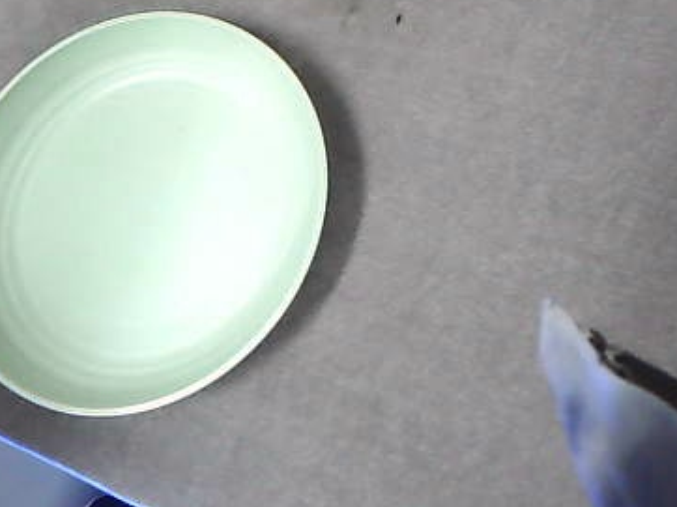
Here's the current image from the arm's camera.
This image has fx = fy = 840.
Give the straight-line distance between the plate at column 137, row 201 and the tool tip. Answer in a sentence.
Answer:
It measures 0.289m.
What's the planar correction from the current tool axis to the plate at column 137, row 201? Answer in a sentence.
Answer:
Go 0.062m to the left and 0.088m down.
